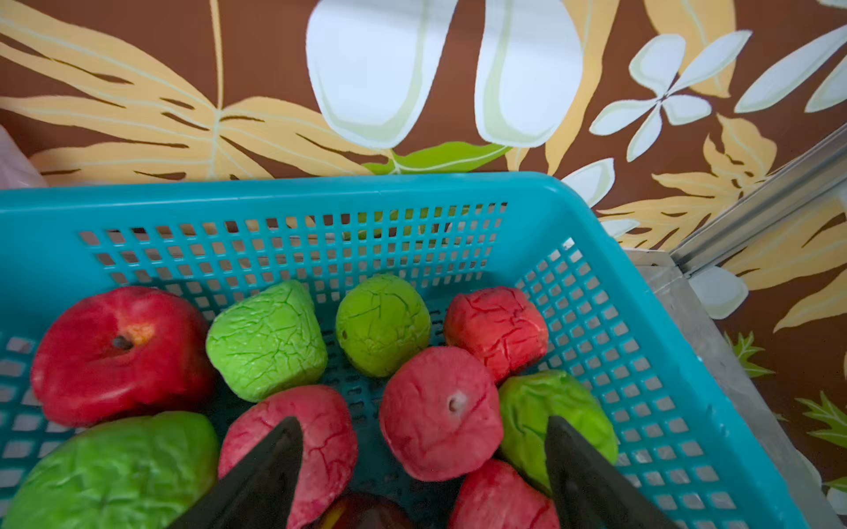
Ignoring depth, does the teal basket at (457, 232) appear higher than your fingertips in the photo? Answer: Yes.
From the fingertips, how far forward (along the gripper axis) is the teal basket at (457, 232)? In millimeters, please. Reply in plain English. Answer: Moving straight along its axis, the tool tip reaches the level of the teal basket at (457, 232) after 151 mm.
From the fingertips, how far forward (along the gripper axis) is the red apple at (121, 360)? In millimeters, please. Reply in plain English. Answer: Moving straight along its axis, the tool tip reaches the level of the red apple at (121, 360) after 43 mm.
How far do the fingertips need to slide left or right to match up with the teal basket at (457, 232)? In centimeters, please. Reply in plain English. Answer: With respect to the gripper tips, the lateral displacement of the teal basket at (457, 232) is 2.6 cm right.
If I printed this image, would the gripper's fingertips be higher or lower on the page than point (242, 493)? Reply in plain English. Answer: In the image, the gripper's fingertips appear higher than point (242, 493).
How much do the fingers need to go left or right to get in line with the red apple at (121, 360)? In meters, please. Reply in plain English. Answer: The left/right displacement of the red apple at (121, 360) relative to the tool tip is 0.143 m left.
